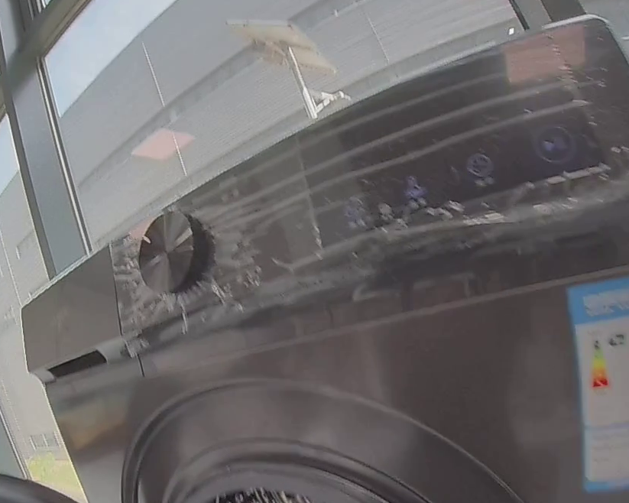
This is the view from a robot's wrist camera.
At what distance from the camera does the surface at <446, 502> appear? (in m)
around 0.216 m
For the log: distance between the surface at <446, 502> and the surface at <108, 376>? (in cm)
around 30.9 cm
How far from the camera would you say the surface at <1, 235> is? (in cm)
around 170.7 cm
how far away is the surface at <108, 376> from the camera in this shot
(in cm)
around 33.0 cm
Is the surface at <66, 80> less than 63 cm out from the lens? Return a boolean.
false
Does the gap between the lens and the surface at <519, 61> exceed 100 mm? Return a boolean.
true
